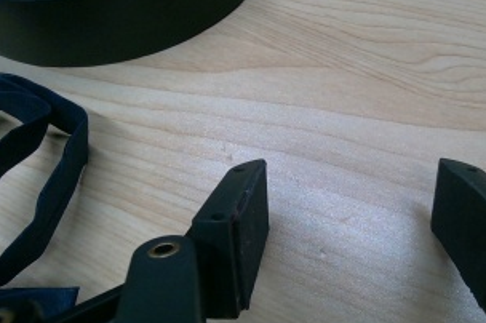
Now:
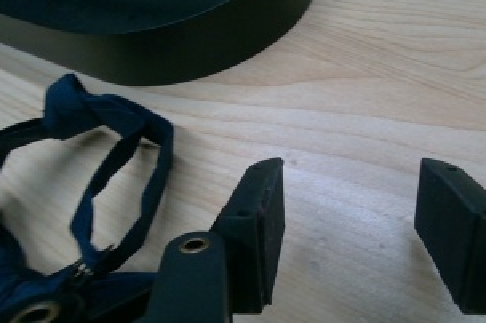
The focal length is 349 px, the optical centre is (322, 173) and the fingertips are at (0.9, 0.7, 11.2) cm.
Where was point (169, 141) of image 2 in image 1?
[83, 130]
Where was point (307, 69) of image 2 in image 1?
[250, 55]
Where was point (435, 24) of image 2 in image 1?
[387, 14]
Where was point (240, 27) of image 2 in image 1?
[172, 5]
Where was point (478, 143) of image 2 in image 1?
[427, 140]
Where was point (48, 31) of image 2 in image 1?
out of view
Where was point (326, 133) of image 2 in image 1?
[267, 126]
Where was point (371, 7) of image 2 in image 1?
out of view
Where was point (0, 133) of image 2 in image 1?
out of view
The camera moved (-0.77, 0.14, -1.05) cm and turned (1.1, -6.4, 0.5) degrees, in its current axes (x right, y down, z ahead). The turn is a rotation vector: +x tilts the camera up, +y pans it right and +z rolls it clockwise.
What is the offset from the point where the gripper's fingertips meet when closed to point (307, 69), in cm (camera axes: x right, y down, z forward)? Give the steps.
Match in image 1: (250, 55)
Lens distortion: small
Corrected for the turn = (250, 55) rotated by (-1.1, 6.4, -0.5) degrees = (289, 65)
Parallax in x = 289 - 307 = -18 px
Pixels from centre = 289 - 322 = -33 px
Depth = (focal length * move right - pixels from centre * move ahead) / parallax = (349 * (-0.77) - (-33) * (-1.05)) / (-18) = (-268.73 - 34.65) / (-18) = -303.38 / (-18) = 16.9 cm
Right of the camera = (x - centre x) * depth / focal length = (307 - 322) * 16.9 / 349 = -0.7 cm
Down from the camera = (y - centre y) * depth / focal length = (69 - 173) * 16.9 / 349 = -5.0 cm
From the fingertips = (right, down, depth) - fingertips = (-0.7, -5.0, 16.9) - (0.9, 0.7, 11.2) = (-1.6, -5.7, 5.7) cm
Between the fingers? no
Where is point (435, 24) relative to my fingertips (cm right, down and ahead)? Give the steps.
Match in image 1: (387, 14)
Lens distortion: small
Corrected for the turn = (387, 14) rotated by (-1.1, 6.4, -0.5) degrees = (426, 17)
Parallax in x = 426 - 435 = -9 px, too small to triangulate
Depth ~ 16.6 cm
Right of the camera = (x - centre x) * depth / focal length = (435 - 322) * 16.6 / 349 = 5.4 cm
Down from the camera = (y - centre y) * depth / focal length = (24 - 173) * 16.6 / 349 = -7.1 cm
From the fingertips = (right, down, depth) - fingertips = (5.4, -7.1, 16.6) - (0.9, 0.7, 11.2) = (4.5, -7.8, 5.4) cm
Between the fingers? no
